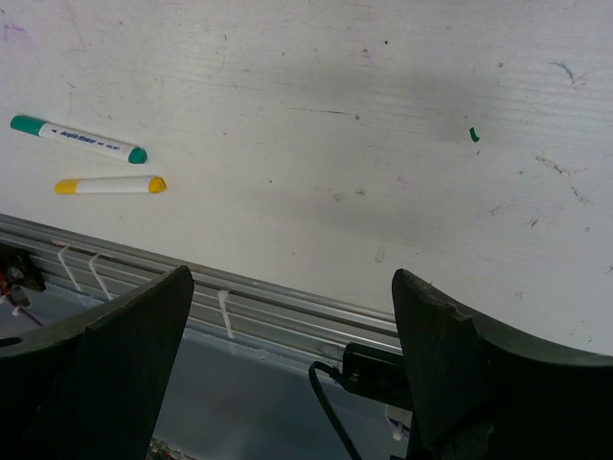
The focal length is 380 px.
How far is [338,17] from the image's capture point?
182 mm

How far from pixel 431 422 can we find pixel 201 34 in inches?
8.62

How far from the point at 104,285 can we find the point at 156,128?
0.260m

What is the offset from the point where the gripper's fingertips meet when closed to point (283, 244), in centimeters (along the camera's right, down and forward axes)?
(-1.2, -1.0, 14.2)

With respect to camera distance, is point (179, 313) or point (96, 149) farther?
point (96, 149)

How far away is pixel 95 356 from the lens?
0.083 metres

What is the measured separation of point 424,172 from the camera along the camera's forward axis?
21.5 cm

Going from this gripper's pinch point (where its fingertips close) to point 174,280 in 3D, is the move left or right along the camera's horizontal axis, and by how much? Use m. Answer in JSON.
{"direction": "left", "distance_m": 0.040}

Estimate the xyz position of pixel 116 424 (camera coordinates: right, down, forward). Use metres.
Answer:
(-0.048, 0.047, 0.093)

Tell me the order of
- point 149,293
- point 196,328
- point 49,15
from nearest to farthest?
point 149,293 < point 49,15 < point 196,328

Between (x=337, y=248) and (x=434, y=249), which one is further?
(x=337, y=248)

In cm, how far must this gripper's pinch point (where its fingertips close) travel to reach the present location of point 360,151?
10.5

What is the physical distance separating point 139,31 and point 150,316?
0.629 ft

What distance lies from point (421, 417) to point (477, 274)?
0.156m

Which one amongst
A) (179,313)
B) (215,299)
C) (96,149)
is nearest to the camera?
(179,313)

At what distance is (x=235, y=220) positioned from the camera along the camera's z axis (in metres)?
0.294

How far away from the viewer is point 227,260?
327 millimetres

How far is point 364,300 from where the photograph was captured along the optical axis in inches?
11.74

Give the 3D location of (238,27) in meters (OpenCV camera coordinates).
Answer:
(-0.037, -0.113, 0.201)

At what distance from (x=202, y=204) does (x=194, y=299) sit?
138mm

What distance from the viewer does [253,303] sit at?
35.8cm

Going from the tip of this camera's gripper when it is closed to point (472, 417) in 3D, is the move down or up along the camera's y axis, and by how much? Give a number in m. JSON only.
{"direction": "down", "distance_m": 0.022}

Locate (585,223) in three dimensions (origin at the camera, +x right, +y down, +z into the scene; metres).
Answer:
(0.151, -0.007, 0.200)

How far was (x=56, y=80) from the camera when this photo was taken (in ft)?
0.883

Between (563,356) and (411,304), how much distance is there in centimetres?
5.8

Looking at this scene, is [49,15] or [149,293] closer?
[149,293]

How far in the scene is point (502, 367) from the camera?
0.222 ft
